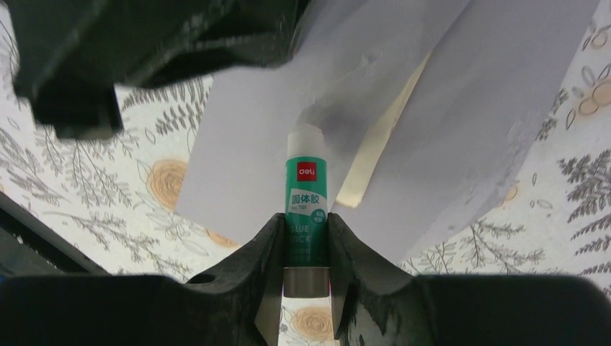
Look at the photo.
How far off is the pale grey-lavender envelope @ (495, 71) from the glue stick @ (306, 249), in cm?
Approx. 12cm
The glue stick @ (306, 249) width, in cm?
Approx. 2cm
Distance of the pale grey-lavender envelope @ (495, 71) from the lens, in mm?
Approx. 141mm
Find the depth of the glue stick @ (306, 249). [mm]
Approx. 123mm
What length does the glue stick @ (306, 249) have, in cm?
Approx. 8cm
